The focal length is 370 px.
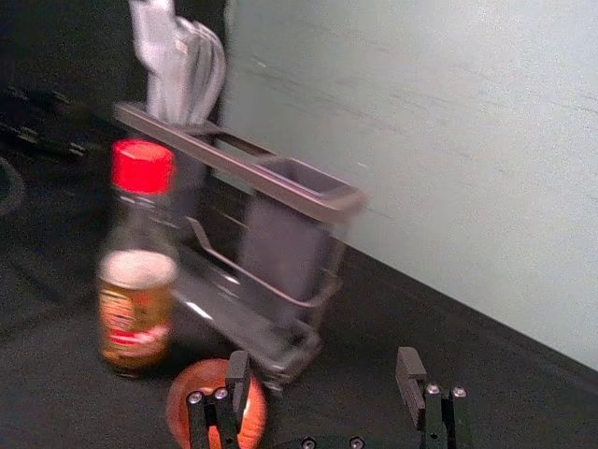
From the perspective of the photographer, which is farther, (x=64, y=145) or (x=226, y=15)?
(x=226, y=15)

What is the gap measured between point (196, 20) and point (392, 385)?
870mm

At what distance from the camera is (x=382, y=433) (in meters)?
0.289

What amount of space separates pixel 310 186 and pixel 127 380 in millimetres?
205

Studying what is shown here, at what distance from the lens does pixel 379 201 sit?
2.720ft

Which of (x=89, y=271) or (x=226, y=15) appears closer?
(x=89, y=271)

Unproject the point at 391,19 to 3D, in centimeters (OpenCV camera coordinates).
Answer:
(18.0, -40.1, 71.0)

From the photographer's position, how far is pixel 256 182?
0.860 ft

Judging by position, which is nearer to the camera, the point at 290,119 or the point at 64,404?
the point at 64,404

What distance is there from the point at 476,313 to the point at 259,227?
1.112 feet

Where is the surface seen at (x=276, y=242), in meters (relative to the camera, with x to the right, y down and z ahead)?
(-0.017, 0.013, 0.278)

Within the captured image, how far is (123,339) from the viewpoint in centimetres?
25.8

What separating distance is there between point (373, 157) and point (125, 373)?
66.0cm

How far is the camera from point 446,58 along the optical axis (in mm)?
681

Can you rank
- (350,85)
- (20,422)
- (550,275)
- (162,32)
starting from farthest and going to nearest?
(350,85)
(550,275)
(162,32)
(20,422)

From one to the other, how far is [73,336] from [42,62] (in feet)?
2.258

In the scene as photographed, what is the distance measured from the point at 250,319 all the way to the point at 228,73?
2.563 ft

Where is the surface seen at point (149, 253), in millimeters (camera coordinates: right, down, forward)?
(-96, 18, 237)

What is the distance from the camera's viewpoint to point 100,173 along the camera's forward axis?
0.547 m

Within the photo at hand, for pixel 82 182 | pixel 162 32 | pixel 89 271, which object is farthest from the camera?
pixel 82 182

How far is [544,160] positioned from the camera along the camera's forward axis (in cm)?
64.6

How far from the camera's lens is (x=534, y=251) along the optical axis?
69.5 cm

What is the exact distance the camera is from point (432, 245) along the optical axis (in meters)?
0.796
